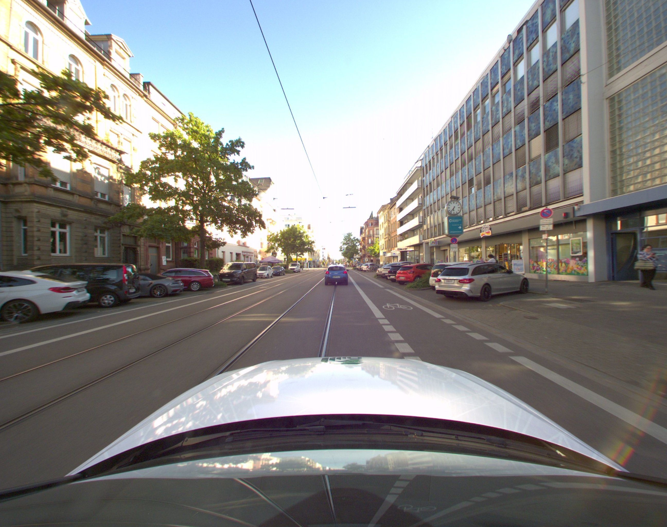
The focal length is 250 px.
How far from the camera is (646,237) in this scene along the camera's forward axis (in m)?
10.6

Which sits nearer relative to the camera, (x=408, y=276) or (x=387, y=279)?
(x=408, y=276)

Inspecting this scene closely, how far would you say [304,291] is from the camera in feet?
46.5

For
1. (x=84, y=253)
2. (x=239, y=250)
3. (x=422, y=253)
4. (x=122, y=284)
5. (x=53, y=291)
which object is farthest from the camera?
(x=239, y=250)

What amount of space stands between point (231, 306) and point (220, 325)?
337 centimetres

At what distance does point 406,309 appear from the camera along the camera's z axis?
8.16m

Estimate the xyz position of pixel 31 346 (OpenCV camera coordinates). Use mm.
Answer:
(-6282, 1704, 5110)

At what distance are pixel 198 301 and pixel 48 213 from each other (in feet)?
35.7

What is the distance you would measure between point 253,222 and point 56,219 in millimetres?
10916

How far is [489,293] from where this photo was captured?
9.44m

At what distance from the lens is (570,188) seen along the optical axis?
13.4 metres

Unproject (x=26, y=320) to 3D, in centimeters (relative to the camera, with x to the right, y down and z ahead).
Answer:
(-938, 173, 750)

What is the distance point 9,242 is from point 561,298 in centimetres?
2577

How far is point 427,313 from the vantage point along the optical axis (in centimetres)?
751

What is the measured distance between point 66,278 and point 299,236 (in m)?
37.7

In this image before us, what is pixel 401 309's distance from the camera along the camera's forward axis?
8234 millimetres

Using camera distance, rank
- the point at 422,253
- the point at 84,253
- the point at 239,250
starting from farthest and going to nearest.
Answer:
the point at 239,250, the point at 422,253, the point at 84,253

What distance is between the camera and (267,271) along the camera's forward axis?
30.9 metres

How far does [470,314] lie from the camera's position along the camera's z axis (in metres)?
7.27

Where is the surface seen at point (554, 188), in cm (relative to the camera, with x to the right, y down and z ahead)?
(1247, -416, 1437)

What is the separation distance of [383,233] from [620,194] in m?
58.9

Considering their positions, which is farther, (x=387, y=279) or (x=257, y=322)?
(x=387, y=279)

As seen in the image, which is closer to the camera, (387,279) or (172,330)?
(172,330)
